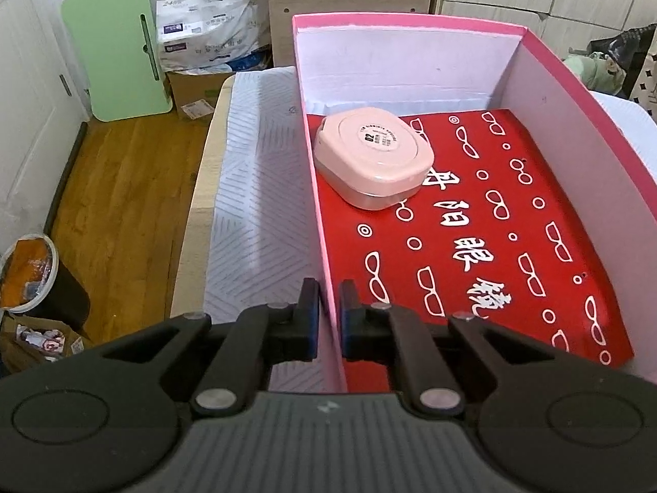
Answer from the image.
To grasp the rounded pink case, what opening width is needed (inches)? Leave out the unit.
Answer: 3.1
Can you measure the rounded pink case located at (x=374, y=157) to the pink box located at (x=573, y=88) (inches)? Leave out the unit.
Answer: 6.7
